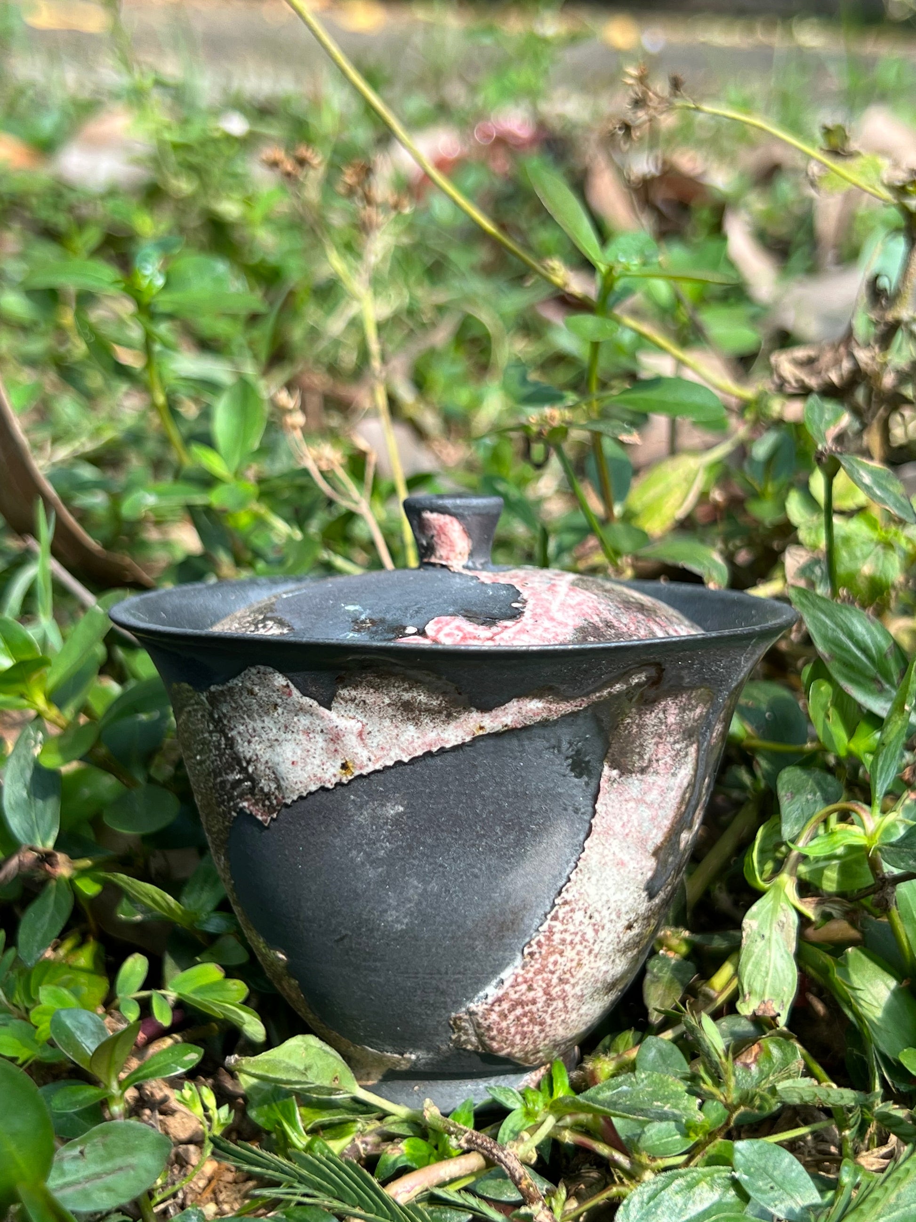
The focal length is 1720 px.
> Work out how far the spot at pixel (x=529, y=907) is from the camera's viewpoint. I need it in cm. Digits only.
24.1
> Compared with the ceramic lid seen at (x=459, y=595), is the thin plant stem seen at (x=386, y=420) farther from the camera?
Yes.
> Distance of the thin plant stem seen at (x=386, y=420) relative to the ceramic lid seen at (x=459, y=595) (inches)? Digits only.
4.2
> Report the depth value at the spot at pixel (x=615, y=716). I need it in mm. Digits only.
236
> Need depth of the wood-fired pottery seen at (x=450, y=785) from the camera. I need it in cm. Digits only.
23.4
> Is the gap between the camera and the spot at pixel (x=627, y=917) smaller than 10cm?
No.
